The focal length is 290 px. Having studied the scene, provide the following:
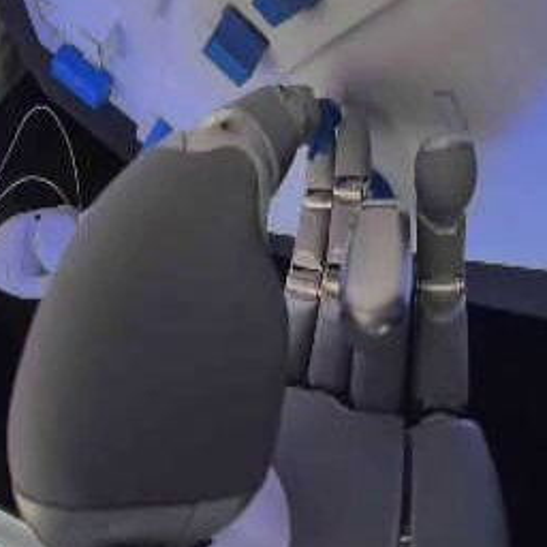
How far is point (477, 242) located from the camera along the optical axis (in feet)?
0.524

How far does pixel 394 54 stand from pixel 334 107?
3.2 cm

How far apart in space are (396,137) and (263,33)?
0.244 ft

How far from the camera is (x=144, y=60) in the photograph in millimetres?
172

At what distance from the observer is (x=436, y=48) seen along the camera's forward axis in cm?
7.8

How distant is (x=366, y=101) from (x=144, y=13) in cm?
12.2

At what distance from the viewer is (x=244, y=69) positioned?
0.333ft

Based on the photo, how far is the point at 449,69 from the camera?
0.082 metres

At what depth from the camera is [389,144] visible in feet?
0.439

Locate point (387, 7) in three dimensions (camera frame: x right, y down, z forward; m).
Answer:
(0.040, -0.068, 0.074)

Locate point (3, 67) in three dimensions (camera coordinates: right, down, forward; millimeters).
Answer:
(-994, -568, 641)

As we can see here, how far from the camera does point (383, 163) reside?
0.149m

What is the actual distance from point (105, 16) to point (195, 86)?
0.074 meters

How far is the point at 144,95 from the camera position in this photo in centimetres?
22.4

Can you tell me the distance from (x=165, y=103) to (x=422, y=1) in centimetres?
21.2

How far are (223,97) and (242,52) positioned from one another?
73 mm

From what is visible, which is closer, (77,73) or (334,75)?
(334,75)

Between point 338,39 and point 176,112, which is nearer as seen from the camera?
point 338,39

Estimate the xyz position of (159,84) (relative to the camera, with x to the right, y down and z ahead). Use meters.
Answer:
(-0.089, -0.117, 0.193)

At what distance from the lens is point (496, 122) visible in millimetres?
88
